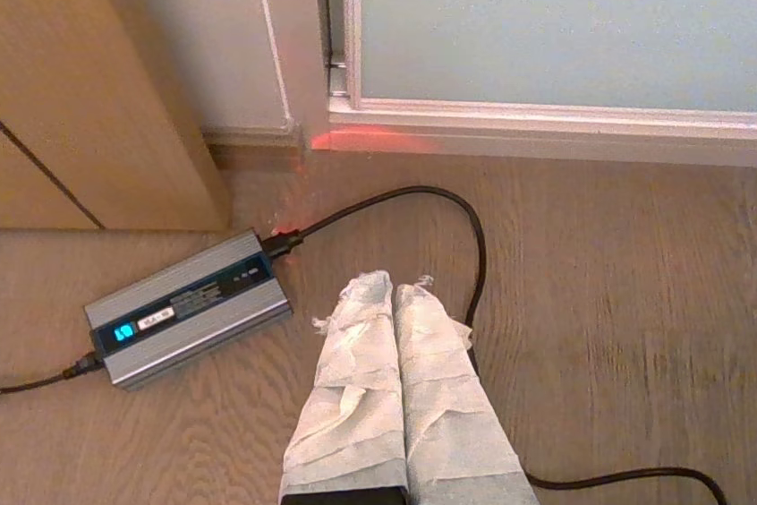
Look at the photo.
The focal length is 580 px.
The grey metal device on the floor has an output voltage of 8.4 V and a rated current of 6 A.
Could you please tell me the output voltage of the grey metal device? The output voltage of the grey metal device is 8.4 V.
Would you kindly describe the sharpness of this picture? Slightly soft and grainy.
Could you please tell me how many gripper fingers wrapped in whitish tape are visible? There are two gripper fingers wrapped in whitish tape.
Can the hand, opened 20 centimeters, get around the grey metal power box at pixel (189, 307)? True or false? True
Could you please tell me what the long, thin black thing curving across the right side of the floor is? It is a black cable.
